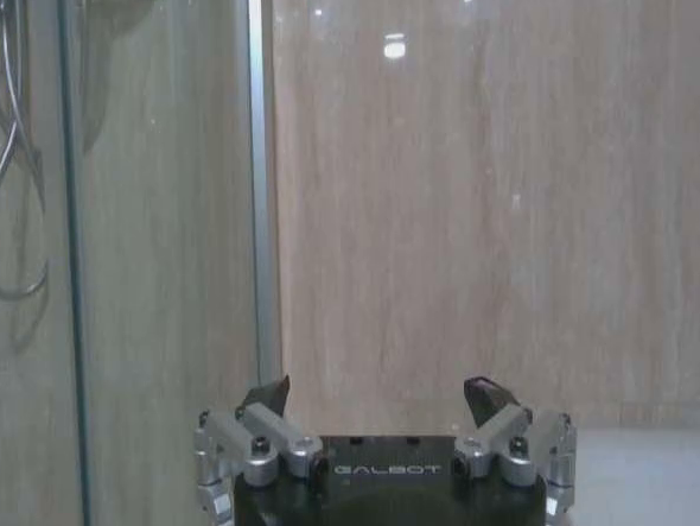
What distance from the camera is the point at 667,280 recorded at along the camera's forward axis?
0.533 m

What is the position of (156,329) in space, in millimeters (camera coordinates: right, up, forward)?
(-336, -87, 668)

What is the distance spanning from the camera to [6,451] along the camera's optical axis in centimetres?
67.8

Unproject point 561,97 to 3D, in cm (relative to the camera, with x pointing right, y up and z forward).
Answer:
(30.6, 17.9, 54.3)

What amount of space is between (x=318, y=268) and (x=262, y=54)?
0.267 meters

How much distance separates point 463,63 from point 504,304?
0.276m

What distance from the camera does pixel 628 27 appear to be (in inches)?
20.64

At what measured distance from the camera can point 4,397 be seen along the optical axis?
0.681 m

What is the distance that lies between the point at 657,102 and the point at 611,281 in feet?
0.654

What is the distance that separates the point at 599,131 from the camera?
1.764 ft

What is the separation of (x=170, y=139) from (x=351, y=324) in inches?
15.58

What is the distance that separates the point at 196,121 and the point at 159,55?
4.25 inches

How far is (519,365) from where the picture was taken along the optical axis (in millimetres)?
562

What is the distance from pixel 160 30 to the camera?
2.177 feet

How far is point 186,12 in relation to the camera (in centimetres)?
65.7

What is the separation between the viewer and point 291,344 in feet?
2.002

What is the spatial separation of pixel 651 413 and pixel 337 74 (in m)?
0.604

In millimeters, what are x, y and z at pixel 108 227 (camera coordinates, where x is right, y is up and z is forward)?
(-429, 47, 688)
